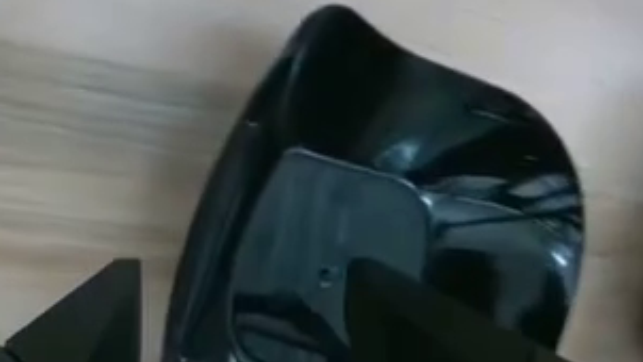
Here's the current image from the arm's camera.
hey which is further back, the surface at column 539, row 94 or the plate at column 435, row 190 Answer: the surface at column 539, row 94
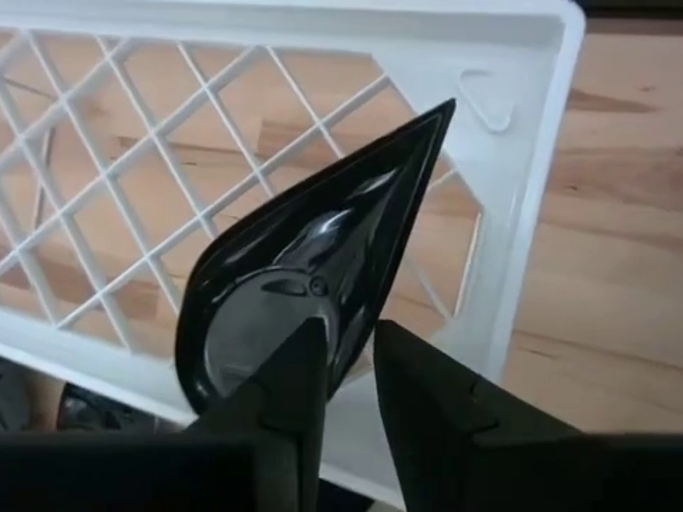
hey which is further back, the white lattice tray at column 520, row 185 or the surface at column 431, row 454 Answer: the white lattice tray at column 520, row 185
